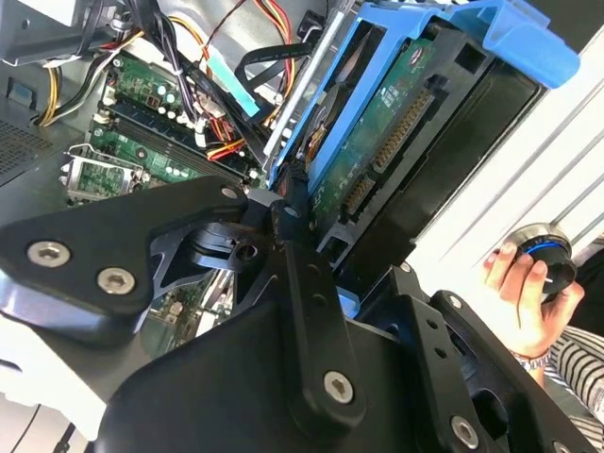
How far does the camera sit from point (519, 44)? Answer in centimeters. 8.3 centimeters or so.
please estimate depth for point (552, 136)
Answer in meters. That's 0.368 meters.
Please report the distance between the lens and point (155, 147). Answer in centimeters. It's 35.7 centimeters away.
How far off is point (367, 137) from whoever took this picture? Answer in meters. Somewhere near 0.120 meters.
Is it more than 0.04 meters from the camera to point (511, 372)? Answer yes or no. yes
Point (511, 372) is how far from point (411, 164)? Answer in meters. Roughly 0.059 meters in a straight line.
